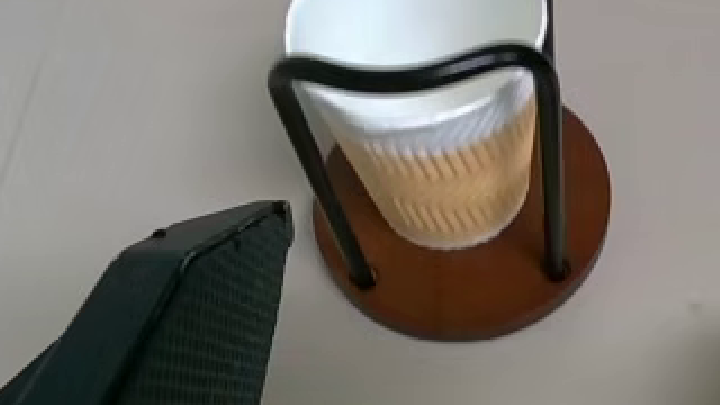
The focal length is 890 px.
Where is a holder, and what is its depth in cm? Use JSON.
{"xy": [482, 293], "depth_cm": 30.3}
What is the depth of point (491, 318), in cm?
29.8
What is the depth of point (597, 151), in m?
0.33
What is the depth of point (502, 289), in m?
0.30
